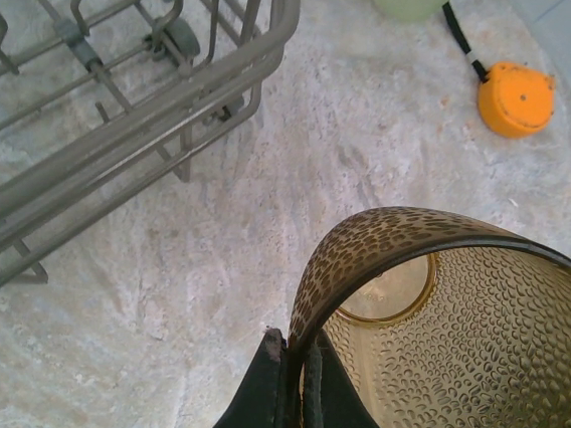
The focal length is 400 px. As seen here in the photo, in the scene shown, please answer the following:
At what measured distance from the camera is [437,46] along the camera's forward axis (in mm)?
329

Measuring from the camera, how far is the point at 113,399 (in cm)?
22.8

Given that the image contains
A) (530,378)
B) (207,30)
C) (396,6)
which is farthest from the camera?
(396,6)

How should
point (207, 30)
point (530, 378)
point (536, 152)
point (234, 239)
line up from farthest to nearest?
point (536, 152) → point (207, 30) → point (234, 239) → point (530, 378)

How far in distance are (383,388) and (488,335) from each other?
40 mm

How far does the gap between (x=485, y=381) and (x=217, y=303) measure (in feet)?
0.544

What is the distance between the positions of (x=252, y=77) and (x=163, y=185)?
14.2 centimetres

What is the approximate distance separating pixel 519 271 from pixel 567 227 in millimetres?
262

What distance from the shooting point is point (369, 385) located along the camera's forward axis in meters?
0.136

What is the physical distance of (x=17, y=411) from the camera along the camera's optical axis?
0.712 feet

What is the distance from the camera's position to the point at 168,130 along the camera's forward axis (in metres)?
0.127

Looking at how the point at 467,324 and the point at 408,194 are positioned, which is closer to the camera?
the point at 467,324

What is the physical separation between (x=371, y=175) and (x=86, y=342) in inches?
8.56

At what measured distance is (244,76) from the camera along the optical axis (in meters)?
0.133

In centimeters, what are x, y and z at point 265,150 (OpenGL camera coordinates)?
(-1.4, 4.5, -27.7)

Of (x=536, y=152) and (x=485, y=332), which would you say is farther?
(x=536, y=152)

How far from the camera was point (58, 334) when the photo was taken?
0.228 metres

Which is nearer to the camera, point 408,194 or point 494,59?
point 408,194

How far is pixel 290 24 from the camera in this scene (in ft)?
0.396

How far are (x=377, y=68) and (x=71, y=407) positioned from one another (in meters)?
0.310

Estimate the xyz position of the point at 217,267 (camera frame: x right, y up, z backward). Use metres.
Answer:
(-0.044, -0.035, -0.255)

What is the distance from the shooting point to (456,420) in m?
0.123

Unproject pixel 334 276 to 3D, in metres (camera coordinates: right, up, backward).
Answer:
(0.012, -0.015, -0.096)
